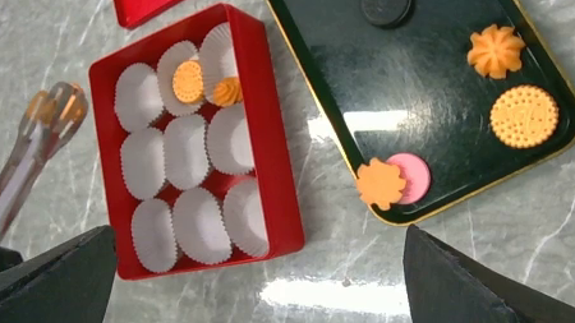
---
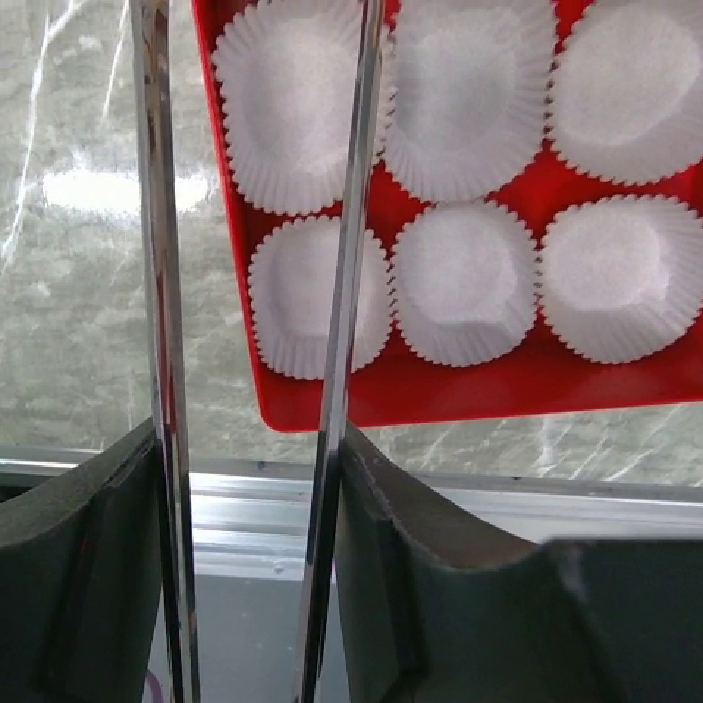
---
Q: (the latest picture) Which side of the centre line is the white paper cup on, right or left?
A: right
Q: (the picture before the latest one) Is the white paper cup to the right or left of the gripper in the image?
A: left
